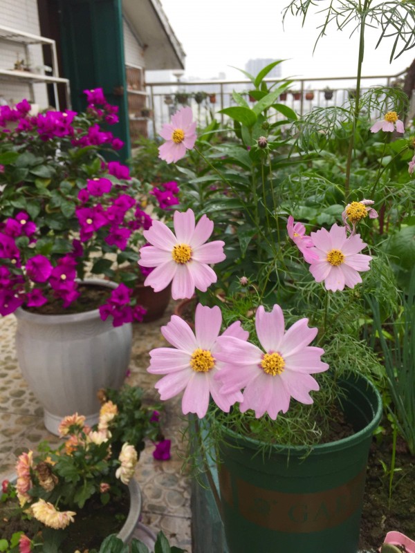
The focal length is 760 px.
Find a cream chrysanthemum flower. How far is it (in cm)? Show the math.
Location: (24, 477)
Edges: (22, 505), (25, 452)
Apparent size = √((25 − 22)² + (505 − 452)²) = 53 px
Real size ≈ 6.4 cm
Distance = focal length × real size / apparent size = 760 × 6.4 / 53 = 91.8 cm
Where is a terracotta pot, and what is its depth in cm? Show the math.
Location: (152, 301)
Edges: (136, 284), (163, 314)
Apparent size = √((163 − 136)² + (314 − 284)²) = 40 px
Real size ≈ 9.5 cm
Distance = focal length × real size / apparent size = 760 × 9.5 / 40 = 180.5 cm
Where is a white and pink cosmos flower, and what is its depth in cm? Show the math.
Location: (272, 364)
Edges: (222, 392), (316, 334)
Apparent size = √((316 − 222)² + (392 − 334)²) = 110 px
Real size ≈ 8.3 cm
Distance = focal length × real size / apparent size = 760 × 8.3 / 110 = 57.3 cm
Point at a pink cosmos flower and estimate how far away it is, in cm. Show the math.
Location: (194, 361)
Edges: (186, 414), (198, 305)
Apparent size = √((198 − 186)² + (414 − 305)²) = 110 px
Real size ≈ 8.6 cm
Distance = focal length × real size / apparent size = 760 × 8.6 / 110 = 59.4 cm
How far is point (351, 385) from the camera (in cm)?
77.8
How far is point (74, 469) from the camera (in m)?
0.902
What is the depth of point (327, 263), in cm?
61.7
